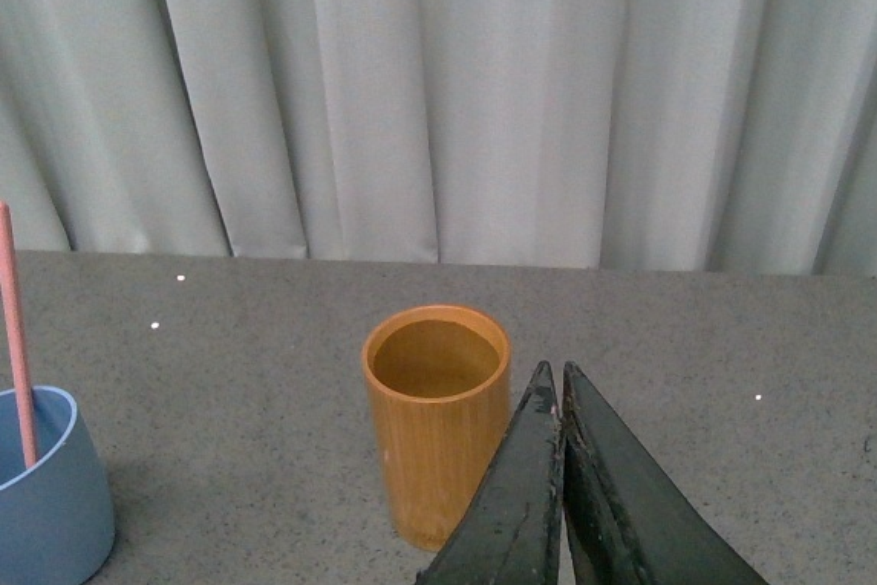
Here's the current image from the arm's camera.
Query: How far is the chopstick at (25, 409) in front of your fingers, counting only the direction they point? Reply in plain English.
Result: To be level with the chopstick at (25, 409), the gripper must still advance 16.5cm.
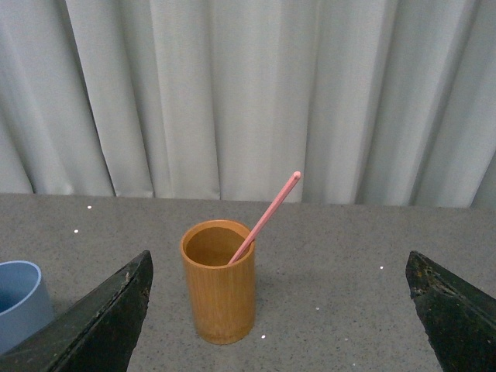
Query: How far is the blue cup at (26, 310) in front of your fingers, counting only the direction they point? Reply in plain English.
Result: To be level with the blue cup at (26, 310), the gripper must still advance 12.9cm.
